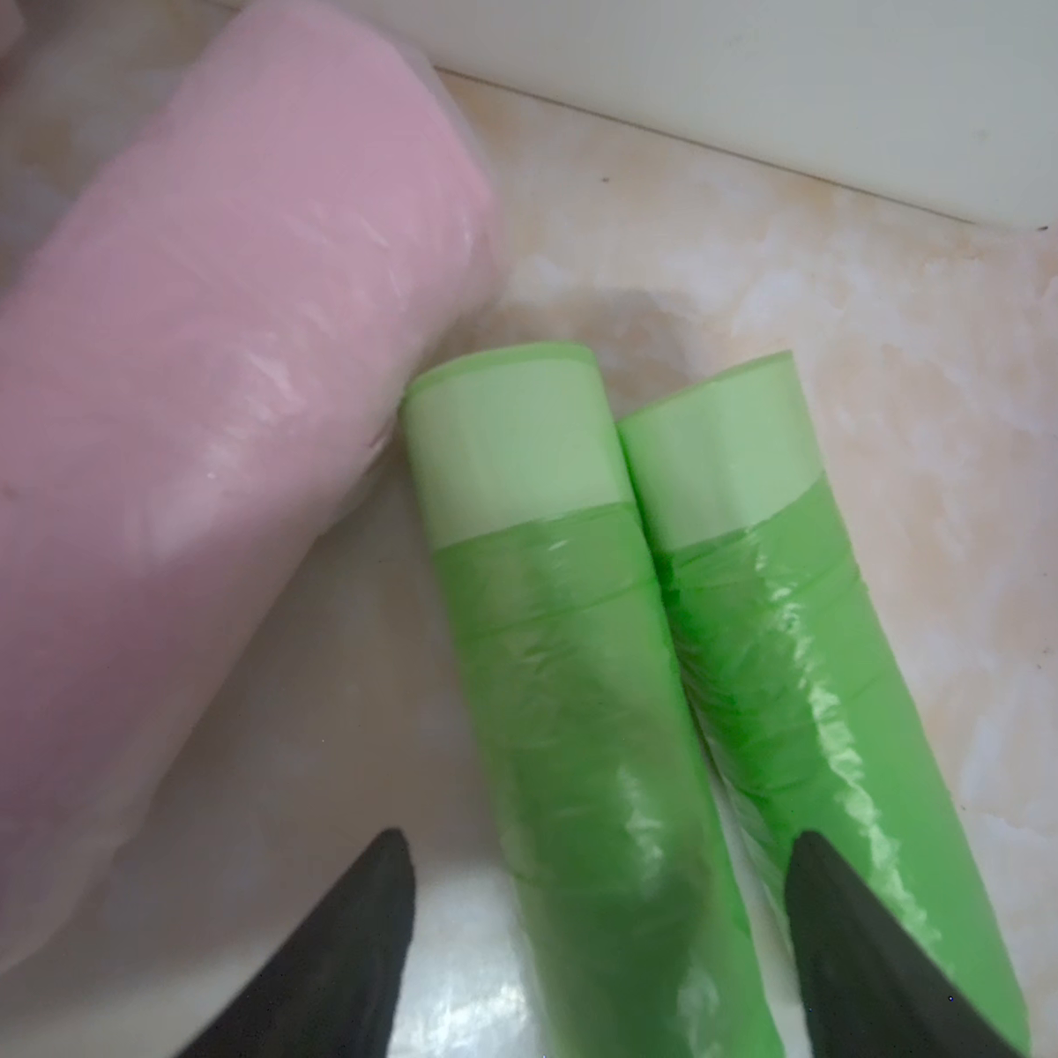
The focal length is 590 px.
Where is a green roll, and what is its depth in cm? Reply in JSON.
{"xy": [632, 912], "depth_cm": 9.6}
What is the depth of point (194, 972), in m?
0.107
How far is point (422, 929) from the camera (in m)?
0.120
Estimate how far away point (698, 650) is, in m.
0.118
